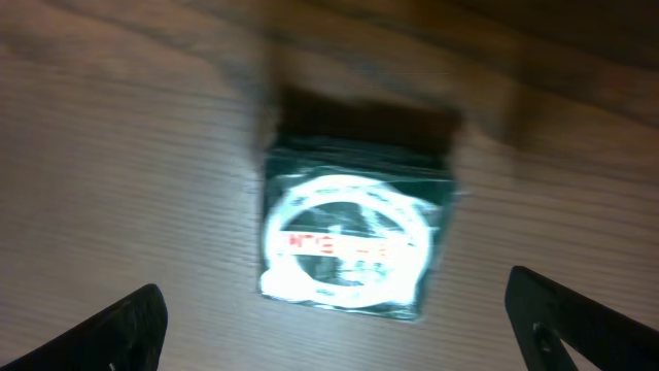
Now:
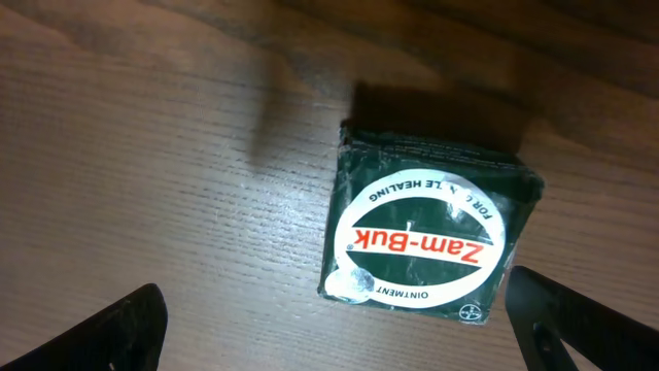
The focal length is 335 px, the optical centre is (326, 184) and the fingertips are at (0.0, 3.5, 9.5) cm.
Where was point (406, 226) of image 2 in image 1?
[332, 229]
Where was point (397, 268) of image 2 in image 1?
[328, 269]
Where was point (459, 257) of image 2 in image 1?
[387, 258]
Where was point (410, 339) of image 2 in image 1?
[357, 336]
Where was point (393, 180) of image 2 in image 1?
[315, 186]
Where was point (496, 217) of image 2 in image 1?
[418, 221]
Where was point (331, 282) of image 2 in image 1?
[266, 283]
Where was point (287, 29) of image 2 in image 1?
[215, 37]
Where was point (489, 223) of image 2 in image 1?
[411, 226]
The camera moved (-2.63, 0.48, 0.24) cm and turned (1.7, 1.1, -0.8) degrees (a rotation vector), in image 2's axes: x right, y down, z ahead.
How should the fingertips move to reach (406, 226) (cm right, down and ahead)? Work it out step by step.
Match in image 1: (332, 229)
Lens distortion: small
Corrected for the turn = (332, 229) rotated by (-1.7, -1.1, 0.8) degrees = (325, 239)
Disparity in x = 325 - 406 = -81 px
Pixels from centre = 325 - 326 = -1 px
Depth = (focal length * move right - pixels from centre * move ahead) / disparity = (335 * (-2.63) - (-1) * 0.24) / (-81) = (-881.05 - (-0.24)) / (-81) = -880.81 / (-81) = 10.9 cm
Right of the camera = (x - centre x) * depth / focal length = (406 - 326) * 10.9 / 335 = 2.6 cm
Down from the camera = (y - centre y) * depth / focal length = (226 - 184) * 10.9 / 335 = 1.4 cm
Offset = (right, down, depth) - fingertips = (2.6, 1.4, 10.9) - (0.0, 3.5, 9.5) = (2.6, -2.1, 1.4) cm
Is that point where the fingertips would close? no
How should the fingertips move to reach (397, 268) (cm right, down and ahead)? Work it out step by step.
Match in image 1: (328, 269)
Lens distortion: small
Corrected for the turn = (328, 269) rotated by (-1.7, -1.1, 0.8) degrees = (320, 280)
Disparity in x = 320 - 397 = -77 px
Pixels from centre = 320 - 326 = -6 px
Depth = (focal length * move right - pixels from centre * move ahead) / disparity = (335 * (-2.63) - (-6) * 0.24) / (-77) = (-881.05 - (-1.44)) / (-77) = -879.61 / (-77) = 11.4 cm
Right of the camera = (x - centre x) * depth / focal length = (397 - 326) * 11.4 / 335 = 2.4 cm
Down from the camera = (y - centre y) * depth / focal length = (268 - 184) * 11.4 / 335 = 2.9 cm
Offset = (right, down, depth) - fingertips = (2.4, 2.9, 11.4) - (0.0, 3.5, 9.5) = (2.4, -0.6, 1.9) cm
Is that point where the fingertips would close? no
